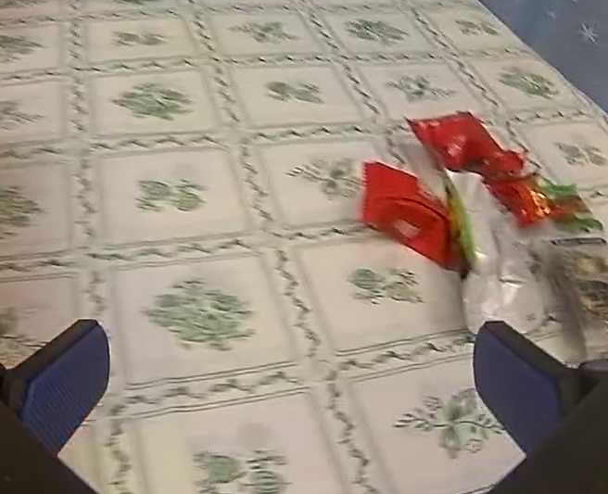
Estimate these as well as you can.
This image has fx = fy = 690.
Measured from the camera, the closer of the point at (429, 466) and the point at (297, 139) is the point at (429, 466).
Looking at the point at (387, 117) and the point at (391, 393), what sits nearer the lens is the point at (391, 393).
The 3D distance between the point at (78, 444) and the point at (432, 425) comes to 15.9 cm.
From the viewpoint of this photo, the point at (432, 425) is 31.3 cm away.
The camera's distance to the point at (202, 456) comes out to 28.8 cm.
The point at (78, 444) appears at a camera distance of 28.0 cm.
